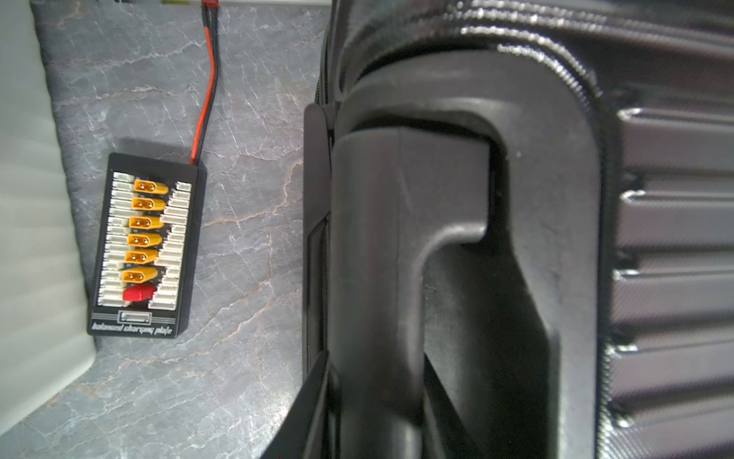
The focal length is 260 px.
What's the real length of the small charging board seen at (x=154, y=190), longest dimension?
~0.138m
